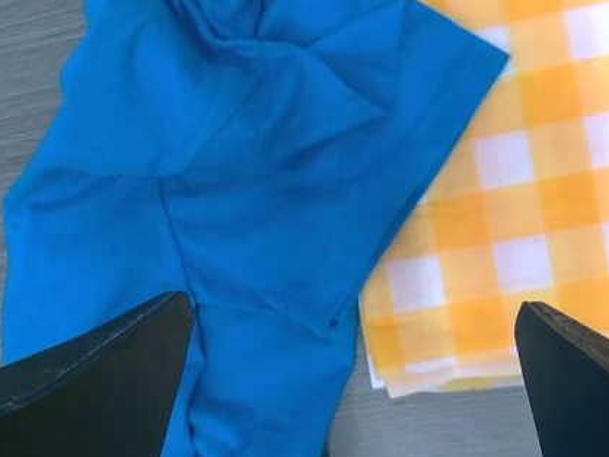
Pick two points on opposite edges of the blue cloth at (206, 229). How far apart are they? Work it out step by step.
Actual span: about 17.7 cm
Endpoints: (24, 173), (365, 279)
Apparent span = sqrt((365 - 24)^2 + (279 - 173)^2) = 357 px
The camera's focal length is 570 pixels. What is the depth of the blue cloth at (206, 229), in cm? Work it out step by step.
Depth = focal length * actual span / apparent span = 570 * 17.7 / 357 = 28.3 cm
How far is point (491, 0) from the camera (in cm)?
26.9
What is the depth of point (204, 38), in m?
0.265
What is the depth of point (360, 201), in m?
0.276
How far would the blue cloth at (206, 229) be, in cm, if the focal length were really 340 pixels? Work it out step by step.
Depth = focal length * actual span / apparent span = 340 * 17.7 / 357 = 16.9 cm
